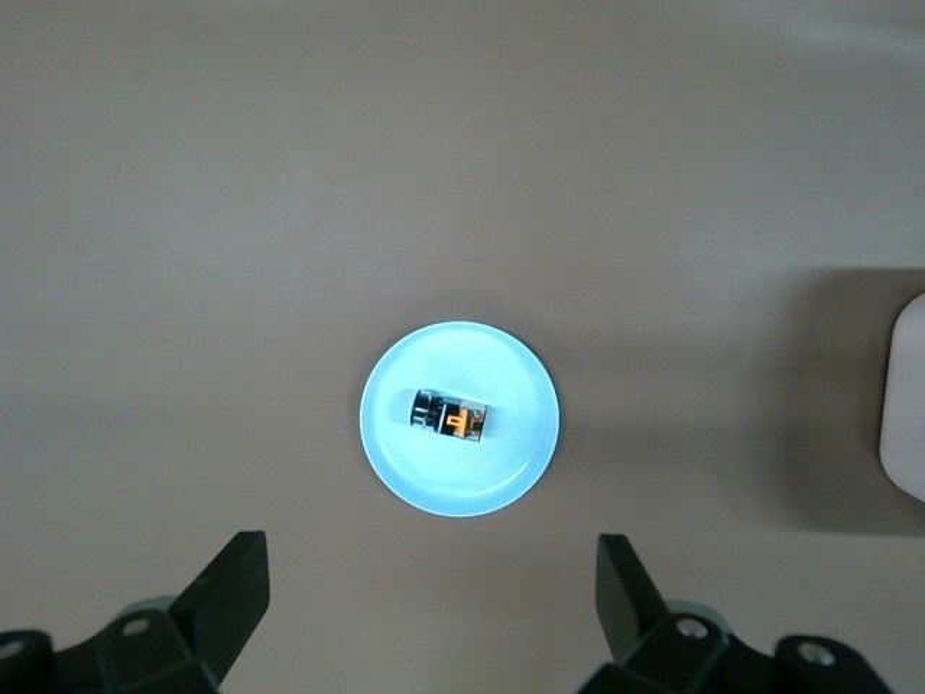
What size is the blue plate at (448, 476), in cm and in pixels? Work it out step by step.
Actual size ≈ 18.6 cm
Opposite edges: (360, 420), (558, 420)
Size in the image = 558 - 360 = 198 px
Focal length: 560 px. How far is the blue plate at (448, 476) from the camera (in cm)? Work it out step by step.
Depth = focal length · actual size / size in the image = 560 · 18.6 / 198 = 52.6 cm
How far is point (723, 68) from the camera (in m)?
0.50
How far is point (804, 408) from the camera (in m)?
0.53
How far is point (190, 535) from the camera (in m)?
0.56
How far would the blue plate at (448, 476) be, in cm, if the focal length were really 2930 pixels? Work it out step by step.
Depth = focal length · actual size / size in the image = 2930 · 18.6 / 198 = 275.2 cm
